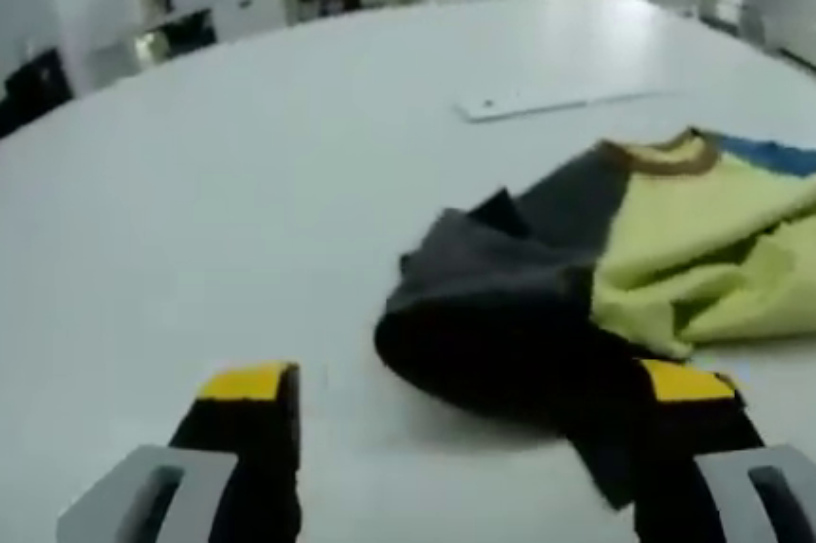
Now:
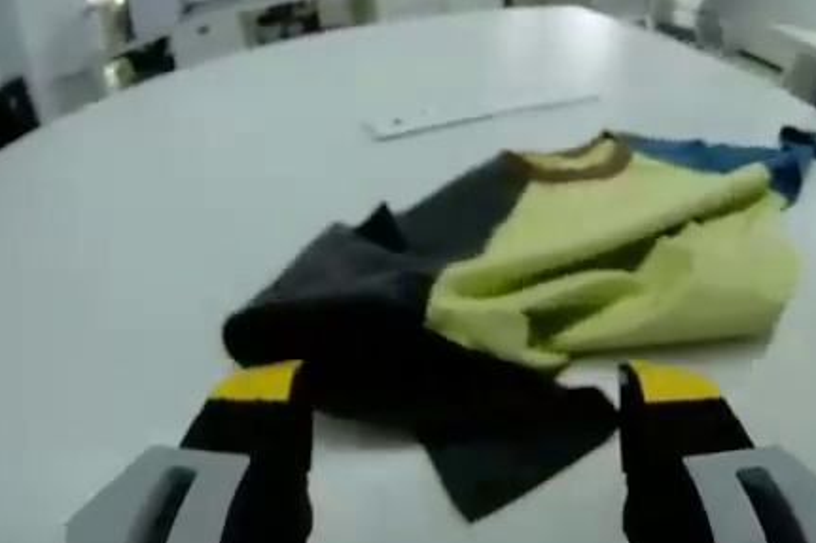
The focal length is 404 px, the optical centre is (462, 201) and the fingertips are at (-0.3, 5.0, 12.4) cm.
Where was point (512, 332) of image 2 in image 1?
[663, 324]
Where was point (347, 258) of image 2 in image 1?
[477, 246]
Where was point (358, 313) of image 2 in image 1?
[530, 308]
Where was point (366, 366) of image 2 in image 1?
[529, 362]
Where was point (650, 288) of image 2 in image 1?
[756, 283]
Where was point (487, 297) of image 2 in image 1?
[631, 290]
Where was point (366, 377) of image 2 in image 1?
[526, 374]
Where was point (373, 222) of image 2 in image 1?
[490, 207]
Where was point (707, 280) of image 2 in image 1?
[806, 278]
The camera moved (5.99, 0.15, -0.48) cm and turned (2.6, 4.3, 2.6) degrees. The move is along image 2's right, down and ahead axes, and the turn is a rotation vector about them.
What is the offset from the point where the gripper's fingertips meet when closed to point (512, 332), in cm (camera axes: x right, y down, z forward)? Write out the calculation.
Match in image 1: (663, 324)
Lens distortion: too large to triangulate
Depth by eye ≈ 17.0 cm
Right of the camera ≈ 2.2 cm
Down from the camera ≈ 5.7 cm
From the fingertips = (right, down, depth) - fingertips = (2.2, 5.7, 17.0) - (-0.3, 5.0, 12.4) = (2.5, 0.7, 4.6) cm
Would closing now pinch that exact spot? no
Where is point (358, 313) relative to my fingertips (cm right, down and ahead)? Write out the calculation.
Match in image 1: (530, 308)
Lens distortion: small
Corrected for the turn = (530, 308) rotated by (-2.6, -4.3, -2.6) degrees = (505, 324)
Shift in x = 505 - 358 = 147 px
Pixels from centre = 505 - 462 = 43 px
Depth = (focal length · move right - pixels from centre · move ahead) / shift = (404 · 5.99 - 43 · (-0.48)) / 147 = (2419.96 - (-20.64)) / 147 = 2440.6 / 147 = 16.6 cm
Right of the camera ≈ -4.5 cm
Down from the camera ≈ 4.8 cm
From the fingertips = (right, down, depth) - fingertips = (-4.5, 4.8, 16.6) - (-0.3, 5.0, 12.4) = (-4.2, -0.2, 4.2) cm
Would closing now pinch that exact spot? no
